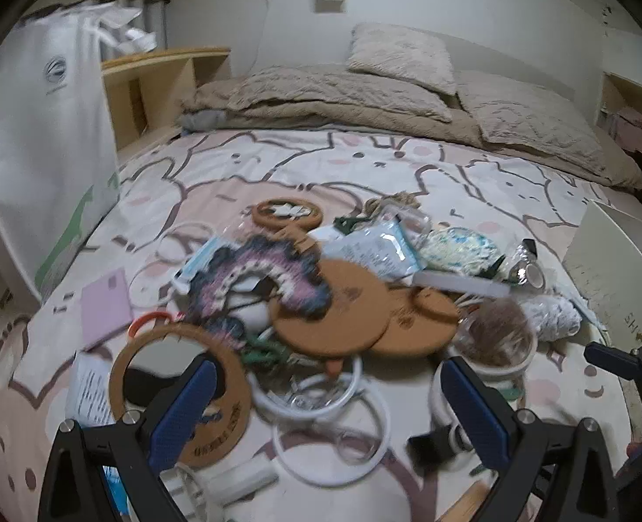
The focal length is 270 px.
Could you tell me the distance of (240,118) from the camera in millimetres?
685

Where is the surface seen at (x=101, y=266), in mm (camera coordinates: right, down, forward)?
(-281, 0, 260)

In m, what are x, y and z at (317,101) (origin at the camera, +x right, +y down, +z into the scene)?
(-0.010, -0.450, 0.664)

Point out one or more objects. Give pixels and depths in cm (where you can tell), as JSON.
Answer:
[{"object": "bed sheet", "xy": [328, 166], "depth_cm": 49.6}, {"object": "pale wall", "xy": [284, 21]}, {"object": "square beige cushion", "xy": [401, 55], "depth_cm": 67.8}, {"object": "beige quilted blanket", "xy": [328, 98], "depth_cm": 66.1}]

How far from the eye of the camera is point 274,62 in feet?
3.04

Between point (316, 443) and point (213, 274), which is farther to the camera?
point (213, 274)

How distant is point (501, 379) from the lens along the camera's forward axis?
0.493 ft

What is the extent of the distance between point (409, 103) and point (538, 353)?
28.79 inches

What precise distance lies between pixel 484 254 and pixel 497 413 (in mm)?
235

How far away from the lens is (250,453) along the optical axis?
141 mm

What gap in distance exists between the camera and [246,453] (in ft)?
0.46

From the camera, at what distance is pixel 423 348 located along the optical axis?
6.77 inches

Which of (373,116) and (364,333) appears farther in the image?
(373,116)

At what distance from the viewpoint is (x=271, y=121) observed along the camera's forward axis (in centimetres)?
68.8

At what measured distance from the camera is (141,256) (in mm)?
284

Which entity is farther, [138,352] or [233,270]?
[233,270]

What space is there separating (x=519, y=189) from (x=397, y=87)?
0.49 meters

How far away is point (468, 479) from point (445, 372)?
11.4cm
